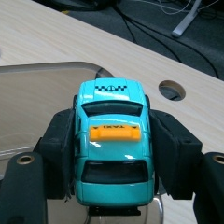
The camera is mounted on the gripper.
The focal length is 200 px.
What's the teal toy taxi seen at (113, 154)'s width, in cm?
About 3.2 centimetres.
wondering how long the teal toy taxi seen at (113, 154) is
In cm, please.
About 6.3 centimetres.
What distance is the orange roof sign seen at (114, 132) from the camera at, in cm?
About 8.4 centimetres.
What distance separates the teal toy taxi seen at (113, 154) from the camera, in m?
About 0.083 metres.
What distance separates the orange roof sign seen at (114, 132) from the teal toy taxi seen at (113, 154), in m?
About 0.009 metres.
